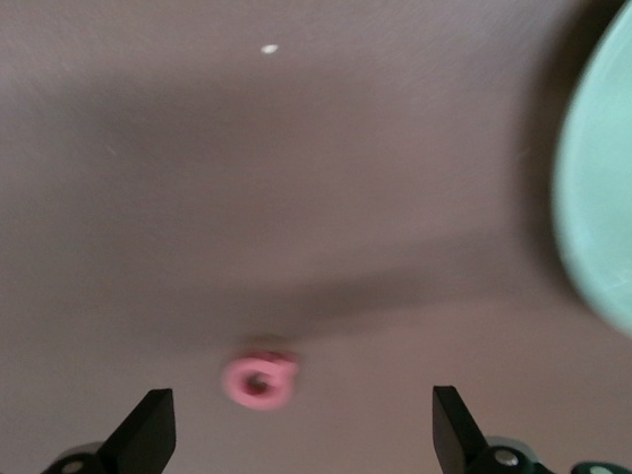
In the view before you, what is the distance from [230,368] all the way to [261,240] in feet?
0.25

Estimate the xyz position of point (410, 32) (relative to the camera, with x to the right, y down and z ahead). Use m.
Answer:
(0.038, -0.083, 0.175)

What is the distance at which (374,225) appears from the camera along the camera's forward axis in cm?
20.6

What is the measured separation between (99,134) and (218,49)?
6.4 cm

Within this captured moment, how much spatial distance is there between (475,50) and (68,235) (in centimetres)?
19.9

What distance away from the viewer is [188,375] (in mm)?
238

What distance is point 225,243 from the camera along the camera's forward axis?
209 mm

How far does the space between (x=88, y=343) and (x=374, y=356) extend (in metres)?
0.15

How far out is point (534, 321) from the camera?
225mm

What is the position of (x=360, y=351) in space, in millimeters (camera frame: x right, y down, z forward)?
(24, 61, 232)

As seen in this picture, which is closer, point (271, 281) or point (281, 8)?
point (281, 8)

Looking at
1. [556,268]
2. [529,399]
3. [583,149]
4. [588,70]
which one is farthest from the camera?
[529,399]

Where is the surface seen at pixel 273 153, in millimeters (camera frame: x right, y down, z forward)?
(-19, -37, 193)

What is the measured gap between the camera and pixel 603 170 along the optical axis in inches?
7.50

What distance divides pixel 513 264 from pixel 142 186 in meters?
0.18

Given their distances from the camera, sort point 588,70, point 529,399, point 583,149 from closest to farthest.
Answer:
point 588,70, point 583,149, point 529,399

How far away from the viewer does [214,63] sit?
0.590 feet

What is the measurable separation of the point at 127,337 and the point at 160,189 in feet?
0.28

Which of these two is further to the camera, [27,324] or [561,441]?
[561,441]

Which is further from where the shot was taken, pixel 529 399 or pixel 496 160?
pixel 529 399

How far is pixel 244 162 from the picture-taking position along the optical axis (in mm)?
195

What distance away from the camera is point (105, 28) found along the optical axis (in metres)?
0.17

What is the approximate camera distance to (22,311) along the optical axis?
0.22 metres
